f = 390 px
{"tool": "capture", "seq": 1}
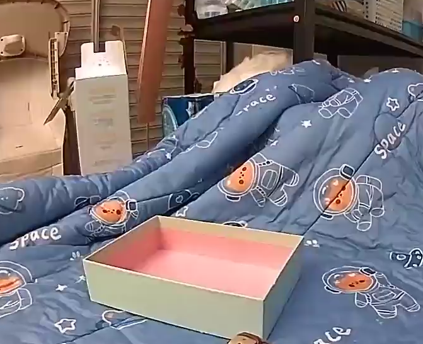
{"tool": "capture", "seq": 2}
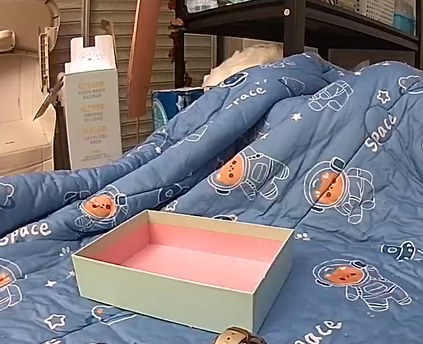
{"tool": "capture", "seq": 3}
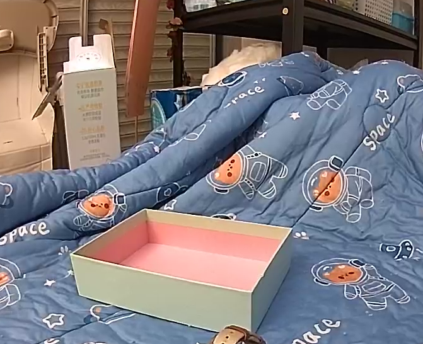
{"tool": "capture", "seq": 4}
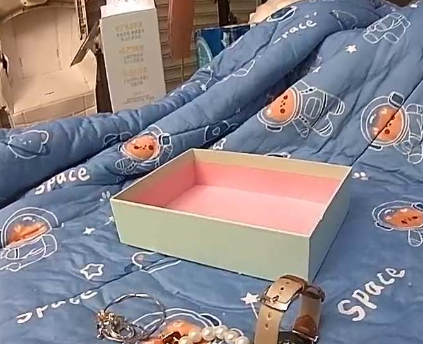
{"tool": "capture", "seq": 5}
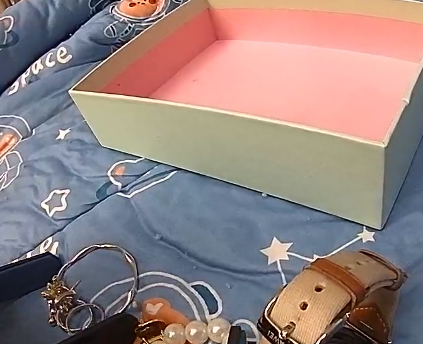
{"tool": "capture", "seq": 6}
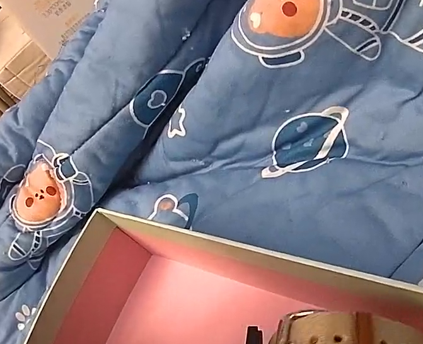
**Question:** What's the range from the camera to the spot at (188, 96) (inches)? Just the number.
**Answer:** 8.9

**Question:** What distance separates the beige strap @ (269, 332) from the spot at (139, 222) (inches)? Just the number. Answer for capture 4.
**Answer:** 7.2

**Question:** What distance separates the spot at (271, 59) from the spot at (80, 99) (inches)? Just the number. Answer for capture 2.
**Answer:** 19.2

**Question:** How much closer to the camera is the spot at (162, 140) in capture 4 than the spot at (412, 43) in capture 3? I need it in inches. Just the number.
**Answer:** 29.1

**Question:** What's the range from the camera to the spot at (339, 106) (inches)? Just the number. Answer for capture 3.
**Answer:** 21.7

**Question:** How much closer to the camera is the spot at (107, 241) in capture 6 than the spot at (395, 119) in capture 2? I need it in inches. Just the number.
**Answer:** 13.6

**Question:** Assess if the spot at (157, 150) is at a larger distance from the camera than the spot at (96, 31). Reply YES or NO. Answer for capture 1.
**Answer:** NO

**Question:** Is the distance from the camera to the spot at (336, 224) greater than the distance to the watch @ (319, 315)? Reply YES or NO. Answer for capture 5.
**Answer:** YES

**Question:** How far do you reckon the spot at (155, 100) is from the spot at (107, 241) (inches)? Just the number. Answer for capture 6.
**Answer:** 3.4

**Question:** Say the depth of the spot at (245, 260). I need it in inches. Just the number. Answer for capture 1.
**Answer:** 18.3

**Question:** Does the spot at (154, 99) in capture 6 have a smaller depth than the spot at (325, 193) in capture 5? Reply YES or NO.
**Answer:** NO

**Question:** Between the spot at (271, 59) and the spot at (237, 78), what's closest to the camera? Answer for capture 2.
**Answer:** spot at (237, 78)

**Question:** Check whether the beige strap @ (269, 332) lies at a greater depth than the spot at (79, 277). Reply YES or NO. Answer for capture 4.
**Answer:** NO

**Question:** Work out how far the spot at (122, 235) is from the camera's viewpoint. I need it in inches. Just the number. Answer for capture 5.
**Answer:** 7.8

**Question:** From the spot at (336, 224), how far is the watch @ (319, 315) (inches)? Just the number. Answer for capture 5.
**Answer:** 3.3

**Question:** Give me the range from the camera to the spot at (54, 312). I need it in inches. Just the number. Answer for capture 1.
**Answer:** 14.1

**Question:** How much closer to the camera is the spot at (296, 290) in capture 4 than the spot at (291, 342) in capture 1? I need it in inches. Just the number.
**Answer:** 3.8

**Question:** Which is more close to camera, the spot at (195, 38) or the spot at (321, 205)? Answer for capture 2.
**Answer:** spot at (321, 205)

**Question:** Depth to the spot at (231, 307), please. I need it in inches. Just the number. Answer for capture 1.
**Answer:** 12.3

